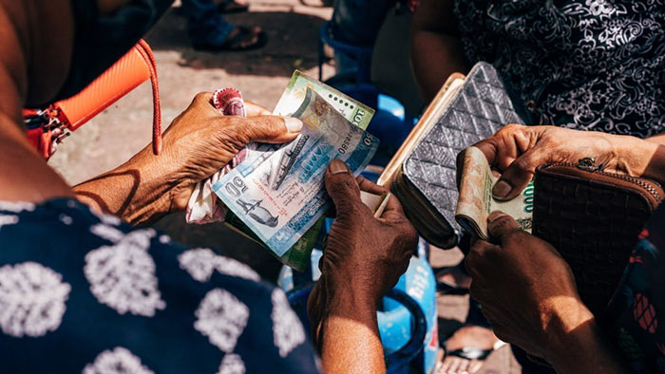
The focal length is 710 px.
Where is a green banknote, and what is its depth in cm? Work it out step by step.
Position in the image: (267, 150)
Edge pixels: (271, 251), (320, 82)
Size in pixels = √((320 - 271)² + (251 - 82)²) = 176 px
Actual size ≈ 15.3 cm
Depth = focal length × actual size / size in pixels = 710 × 15.3 / 176 = 61.7 cm
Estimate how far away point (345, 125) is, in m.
0.59
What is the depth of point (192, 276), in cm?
33.5
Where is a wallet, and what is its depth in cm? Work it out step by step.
Position in the image: (444, 149)
Edge pixels: (415, 225), (493, 67)
Size in pixels = √((493 - 415)² + (225 - 67)²) = 176 px
Actual size ≈ 15.6 cm
Depth = focal length × actual size / size in pixels = 710 × 15.6 / 176 = 62.9 cm
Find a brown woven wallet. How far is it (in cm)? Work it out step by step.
Position in the image: (592, 222)
Edge pixels: (580, 159), (601, 315)
Size in pixels = √((601 - 580)² + (315 - 159)²) = 157 px
Actual size ≈ 11.2 cm
Depth = focal length × actual size / size in pixels = 710 × 11.2 / 157 = 50.6 cm
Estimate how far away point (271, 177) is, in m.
0.60
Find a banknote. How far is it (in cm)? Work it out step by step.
Position in the image: (294, 176)
Edge pixels: (247, 225), (348, 121)
Size in pixels = √((348 - 247)² + (225 - 121)²) = 145 px
Actual size ≈ 12.2 cm
Depth = focal length × actual size / size in pixels = 710 × 12.2 / 145 = 59.7 cm
